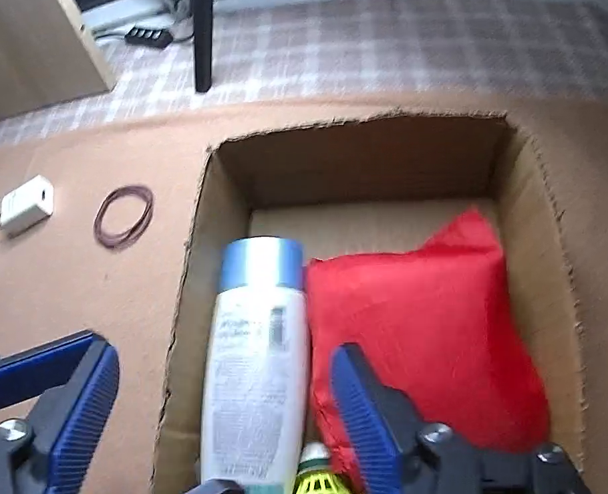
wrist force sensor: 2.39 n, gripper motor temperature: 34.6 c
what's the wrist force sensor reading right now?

the wrist force sensor reads 2.39 n.

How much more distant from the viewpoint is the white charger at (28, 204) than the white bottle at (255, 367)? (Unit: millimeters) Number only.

116

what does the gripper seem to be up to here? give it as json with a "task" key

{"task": "picking items out of an open box or putting them in"}

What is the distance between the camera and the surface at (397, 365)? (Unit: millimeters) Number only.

163

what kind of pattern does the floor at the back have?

a plaid, checked pattern

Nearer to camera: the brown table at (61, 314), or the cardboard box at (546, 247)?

cardboard box

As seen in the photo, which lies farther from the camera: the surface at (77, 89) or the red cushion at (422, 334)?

surface at (77, 89)

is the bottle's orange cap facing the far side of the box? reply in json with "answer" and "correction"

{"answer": "yes, it faces the far side", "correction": "the cap is blue, not orange"}

